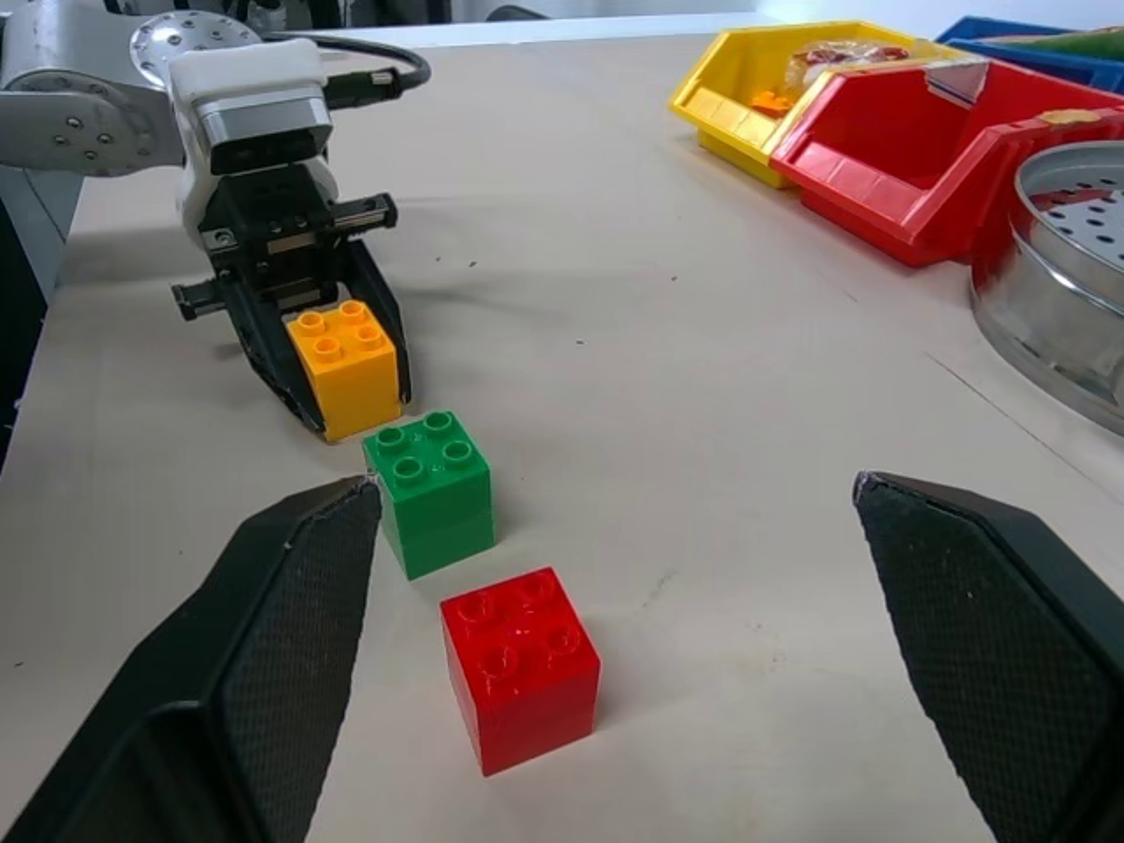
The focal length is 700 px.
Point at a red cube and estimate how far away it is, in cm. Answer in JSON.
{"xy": [520, 664], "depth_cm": 16.1}
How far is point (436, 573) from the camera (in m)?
0.220
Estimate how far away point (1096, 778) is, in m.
0.061
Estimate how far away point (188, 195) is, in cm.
25.0
